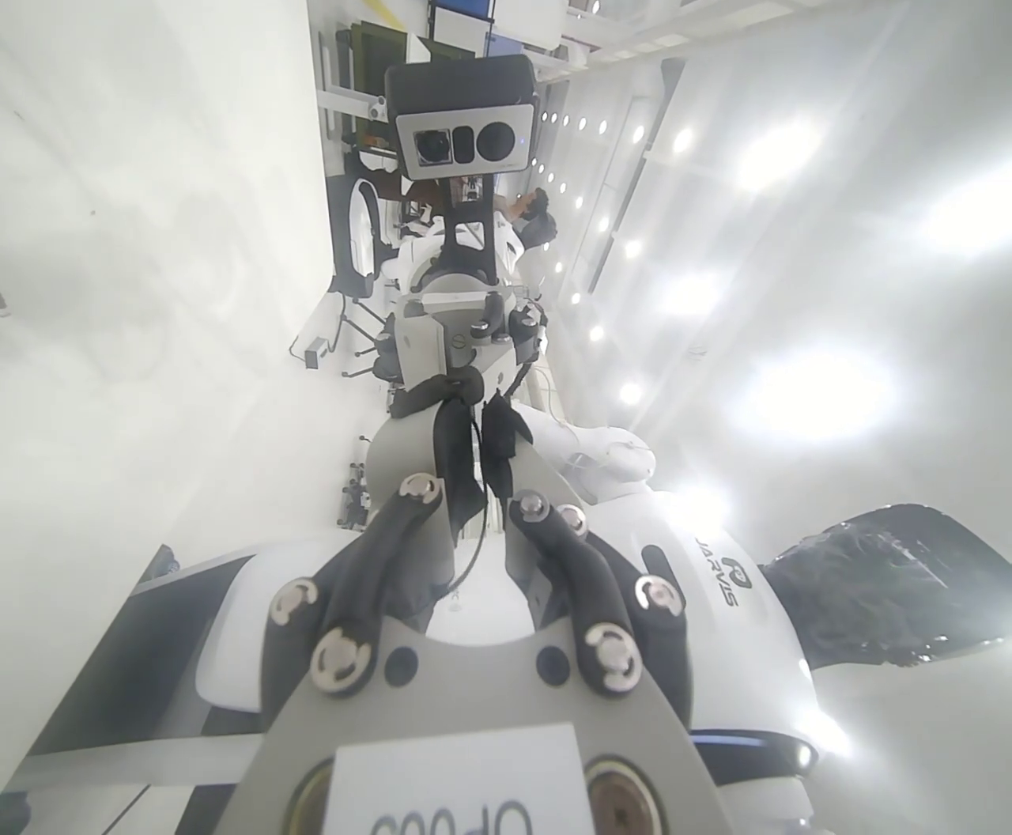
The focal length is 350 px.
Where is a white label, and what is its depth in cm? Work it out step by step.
Pixel: (518, 781)
Edges: (332, 779), (583, 779)
Apparent span = 583 - 332 = 251 px
Physical span ≈ 3.2 cm
Depth = focal length * physical span / apparent span = 350 * 3.2 / 251 = 4.5 cm
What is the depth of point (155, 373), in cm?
27.1
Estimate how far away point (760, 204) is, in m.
3.88
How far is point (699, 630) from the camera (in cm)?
33.8
